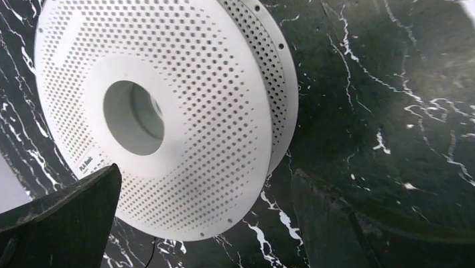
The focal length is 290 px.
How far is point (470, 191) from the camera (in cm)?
17.7
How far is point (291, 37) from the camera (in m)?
0.194
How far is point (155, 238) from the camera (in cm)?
35.2
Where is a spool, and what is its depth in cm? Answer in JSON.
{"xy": [197, 142], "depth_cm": 17.9}
